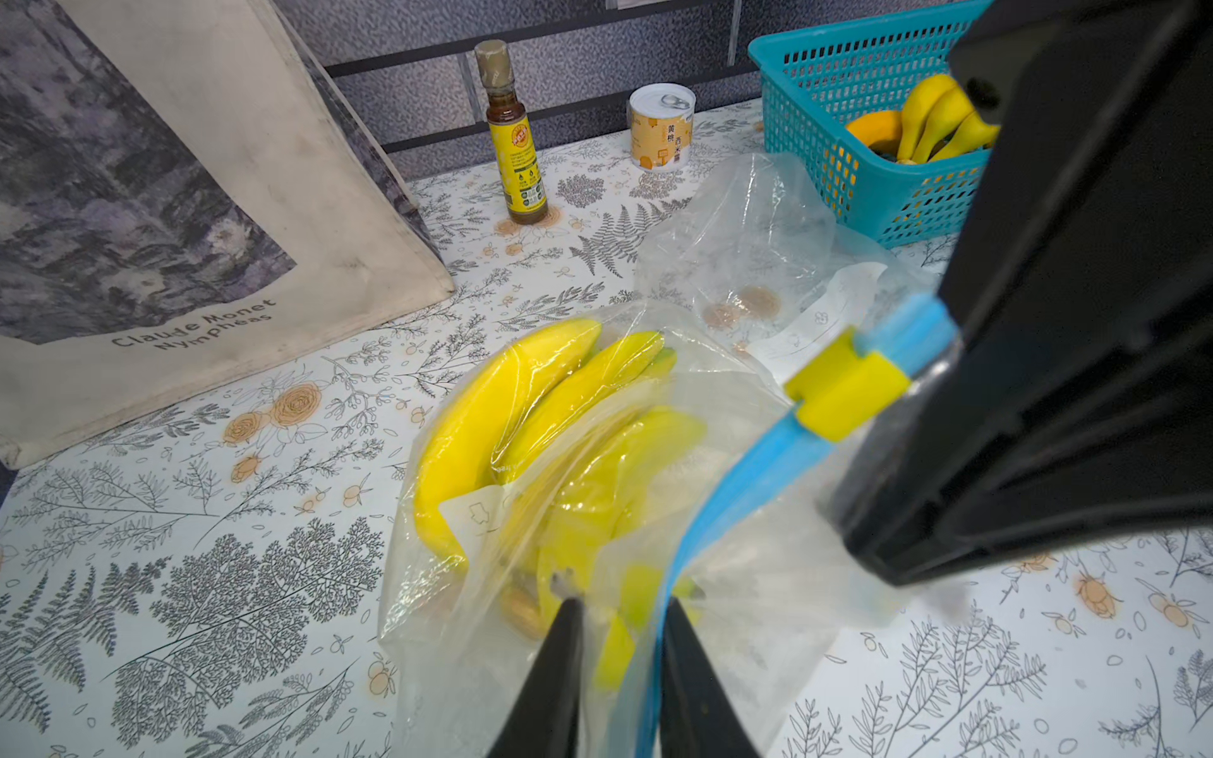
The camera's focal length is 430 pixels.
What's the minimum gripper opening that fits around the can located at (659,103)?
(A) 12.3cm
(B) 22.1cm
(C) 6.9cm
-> C
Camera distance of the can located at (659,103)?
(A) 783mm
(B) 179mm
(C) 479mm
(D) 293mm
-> C
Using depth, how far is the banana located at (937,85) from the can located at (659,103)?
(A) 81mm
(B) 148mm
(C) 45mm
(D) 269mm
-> D
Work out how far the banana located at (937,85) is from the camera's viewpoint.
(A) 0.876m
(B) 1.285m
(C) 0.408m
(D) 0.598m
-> C
